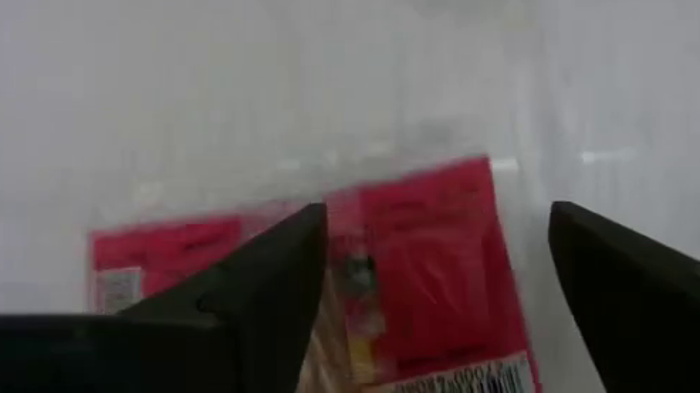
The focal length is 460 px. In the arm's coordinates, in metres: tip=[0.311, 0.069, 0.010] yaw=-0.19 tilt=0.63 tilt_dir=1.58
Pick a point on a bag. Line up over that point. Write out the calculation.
Bag: at (419, 254)
Where the gripper would land: (439, 221)
Error right in the image ≈ -0.005 m
Error up in the image ≈ -0.008 m
Image right, in the arm's axes = (cos(yaw), sin(yaw)) = (cos(-0.19), sin(-0.19)) = (0.982, -0.189)
Image up, in the arm's axes = (-sin(yaw), cos(yaw)) = (0.189, 0.982)
Move = error right × image right + error up × image up = -0.005 × (0.982, -0.189) + (-0.008) × (0.189, 0.982) = (-0.006, -0.007) m
New position = tip + move = (0.311, 0.069) + (-0.006, -0.007) = (0.305, 0.062) m
Length of the move = √((-0.006)² + (-0.007)²) = 0.009 m
Lined up before moving (within 0.02 m)? 0.009 < 0.02, so yes
